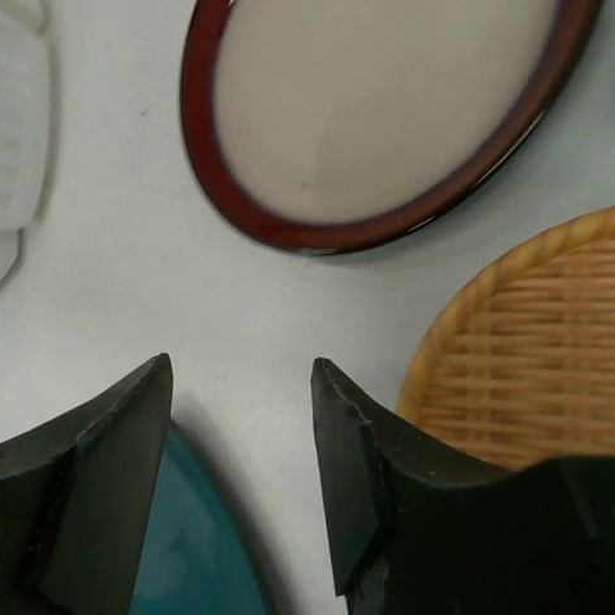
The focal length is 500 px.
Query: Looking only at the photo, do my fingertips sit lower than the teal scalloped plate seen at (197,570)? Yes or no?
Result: No.
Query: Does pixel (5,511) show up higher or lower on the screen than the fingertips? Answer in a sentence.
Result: In the camera image, pixel (5,511) appears lower than the fingertips.
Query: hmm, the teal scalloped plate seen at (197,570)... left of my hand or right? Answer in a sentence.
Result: To grasp the teal scalloped plate seen at (197,570), the jaws have to slide left.
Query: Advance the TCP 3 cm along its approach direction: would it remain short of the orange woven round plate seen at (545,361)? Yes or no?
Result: no
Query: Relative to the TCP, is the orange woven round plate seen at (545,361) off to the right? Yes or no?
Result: yes
